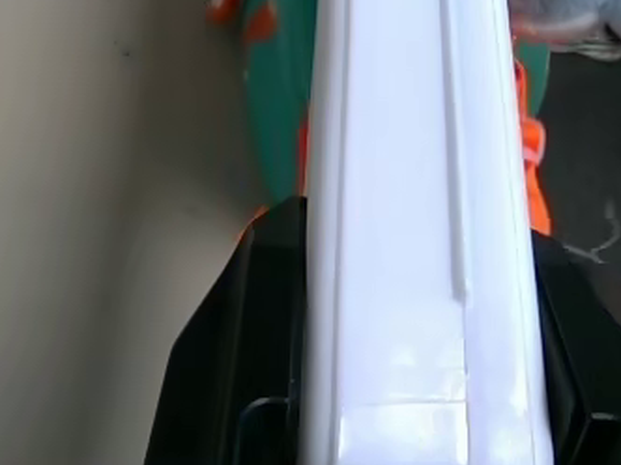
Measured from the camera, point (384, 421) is 8 cm away.
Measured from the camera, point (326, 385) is 9 cm away.
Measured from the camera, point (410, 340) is 9 cm away.
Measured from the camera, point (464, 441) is 8 cm away.
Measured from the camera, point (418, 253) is 9 cm away.
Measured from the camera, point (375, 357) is 9 cm away.
